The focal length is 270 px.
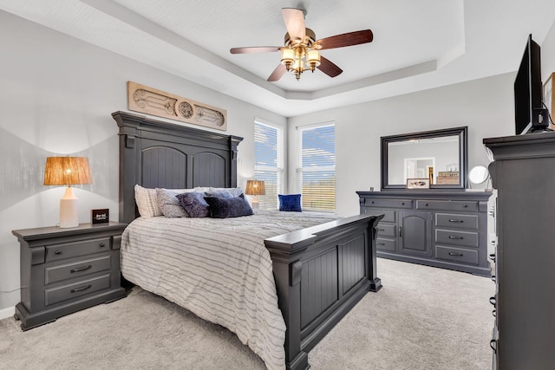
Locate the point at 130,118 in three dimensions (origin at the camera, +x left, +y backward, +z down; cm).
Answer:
(162, -298, -73)

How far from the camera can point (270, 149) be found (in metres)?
5.46

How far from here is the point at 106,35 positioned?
271cm

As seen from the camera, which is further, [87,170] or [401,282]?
[401,282]

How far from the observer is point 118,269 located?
2.64 m

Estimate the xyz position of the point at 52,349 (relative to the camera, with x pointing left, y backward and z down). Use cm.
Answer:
(150, -181, 110)

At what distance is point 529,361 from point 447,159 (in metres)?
3.39

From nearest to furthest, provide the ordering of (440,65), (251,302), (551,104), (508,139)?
(508,139) < (251,302) < (551,104) < (440,65)

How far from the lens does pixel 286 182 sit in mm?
5801

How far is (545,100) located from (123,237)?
4.17 meters

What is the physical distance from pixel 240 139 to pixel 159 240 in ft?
7.53

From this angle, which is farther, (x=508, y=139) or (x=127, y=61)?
(x=127, y=61)

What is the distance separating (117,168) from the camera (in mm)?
3033

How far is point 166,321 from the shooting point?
2150mm

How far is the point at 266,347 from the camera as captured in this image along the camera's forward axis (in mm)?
1508

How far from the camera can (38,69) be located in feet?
8.19

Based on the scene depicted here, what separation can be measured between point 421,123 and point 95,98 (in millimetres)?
4410

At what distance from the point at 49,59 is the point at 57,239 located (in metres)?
1.71

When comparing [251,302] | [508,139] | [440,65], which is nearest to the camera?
[508,139]

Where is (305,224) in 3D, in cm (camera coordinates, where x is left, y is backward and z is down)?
(-24, -230, 34)

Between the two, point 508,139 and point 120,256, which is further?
point 120,256

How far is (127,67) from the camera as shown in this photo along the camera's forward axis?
10.3ft

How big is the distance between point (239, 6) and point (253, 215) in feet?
7.00
